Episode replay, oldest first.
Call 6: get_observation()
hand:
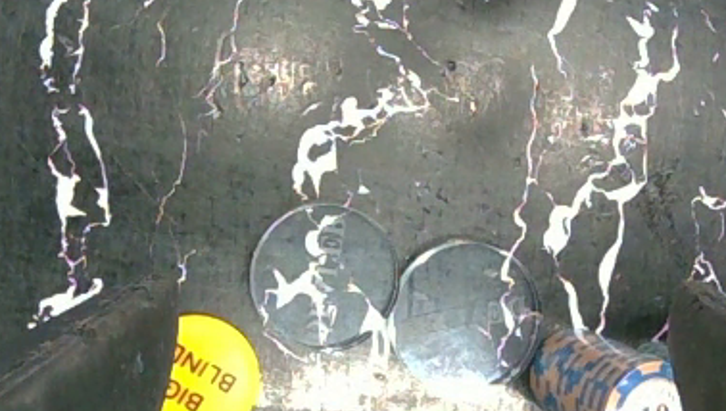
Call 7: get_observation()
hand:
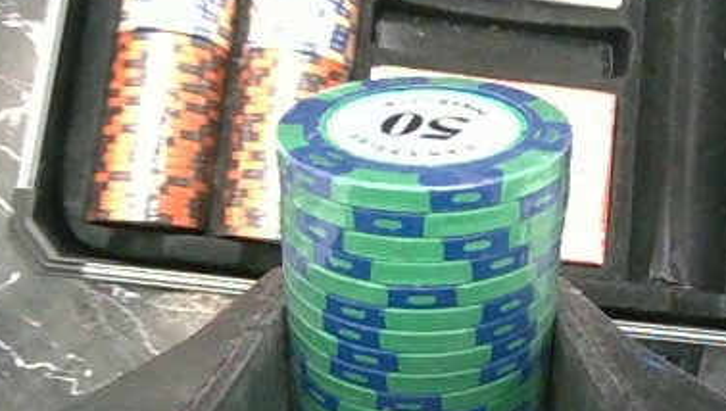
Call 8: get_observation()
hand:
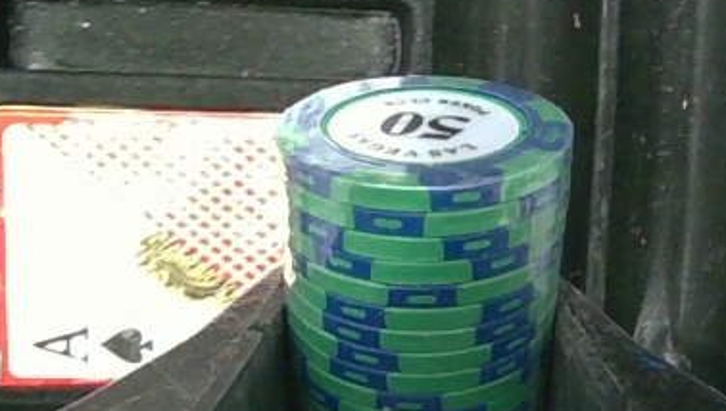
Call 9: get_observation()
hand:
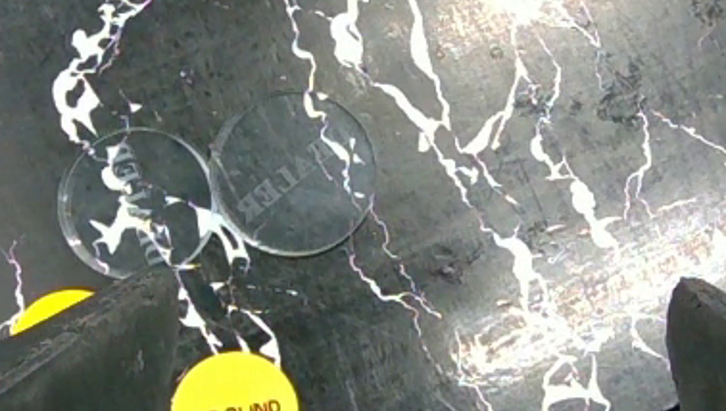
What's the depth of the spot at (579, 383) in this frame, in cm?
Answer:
I'd estimate 32.2 cm.
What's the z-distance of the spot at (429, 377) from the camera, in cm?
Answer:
32.3 cm, roughly.
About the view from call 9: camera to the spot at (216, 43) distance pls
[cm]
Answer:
I'd say 32.4 cm.
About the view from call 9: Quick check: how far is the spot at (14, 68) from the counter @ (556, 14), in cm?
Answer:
That's roughly 20.9 cm.
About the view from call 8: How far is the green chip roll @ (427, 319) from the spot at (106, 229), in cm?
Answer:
Just about 11.4 cm.
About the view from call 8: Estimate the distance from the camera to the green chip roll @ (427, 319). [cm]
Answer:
10.6 cm or so.
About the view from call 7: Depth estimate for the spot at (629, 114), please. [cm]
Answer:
Approximately 30.9 cm.
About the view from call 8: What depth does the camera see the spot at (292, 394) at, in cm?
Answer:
Maybe 12.7 cm.
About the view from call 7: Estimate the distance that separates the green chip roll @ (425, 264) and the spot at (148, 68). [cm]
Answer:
Estimated: 21.1 cm.
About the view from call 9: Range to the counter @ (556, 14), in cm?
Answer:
Approximately 32.1 cm.
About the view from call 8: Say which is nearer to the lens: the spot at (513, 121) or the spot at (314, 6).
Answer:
The spot at (513, 121) is nearer.
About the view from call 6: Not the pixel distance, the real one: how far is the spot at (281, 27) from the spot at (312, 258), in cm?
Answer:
I'd say 8.9 cm.
